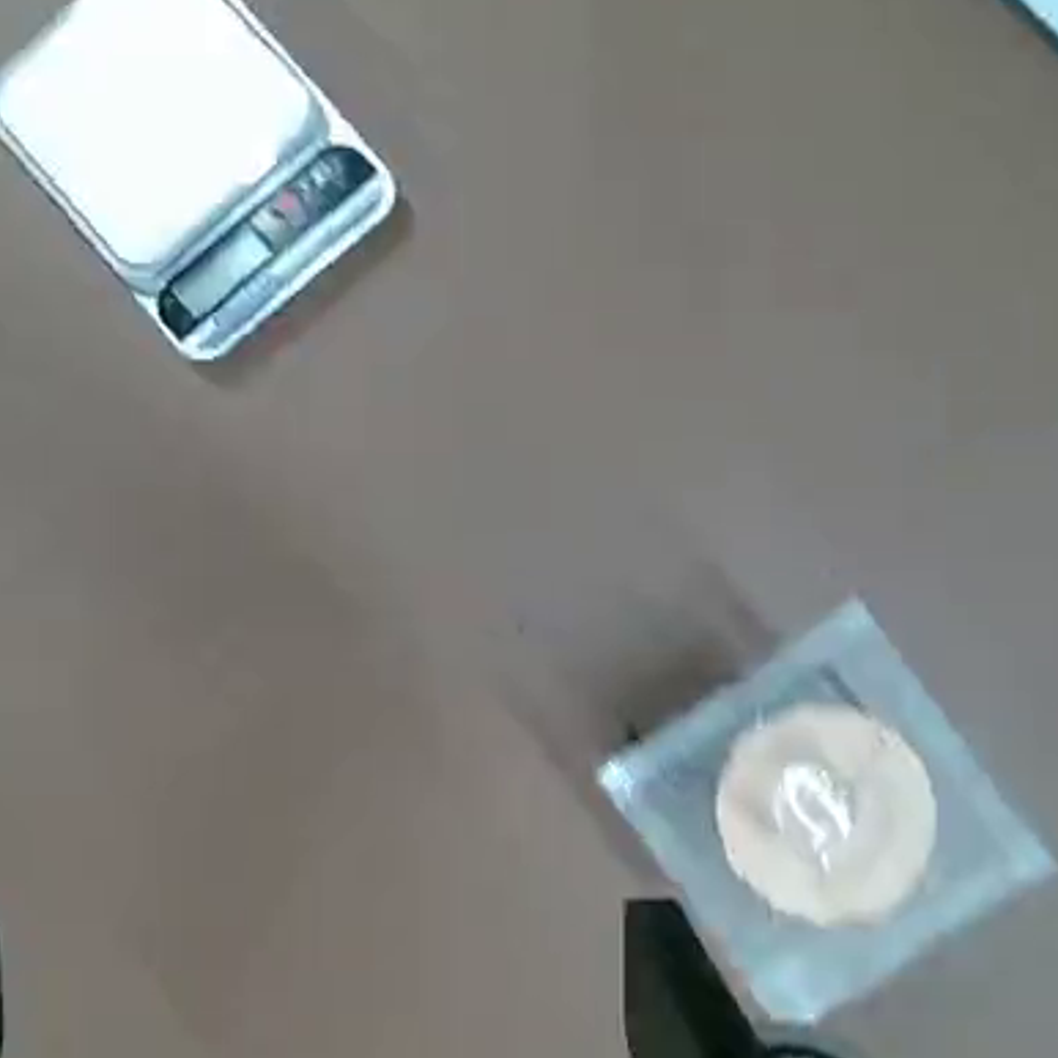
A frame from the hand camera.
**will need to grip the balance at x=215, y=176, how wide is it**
I'd say 202 mm.

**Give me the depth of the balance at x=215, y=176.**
Around 565 mm.

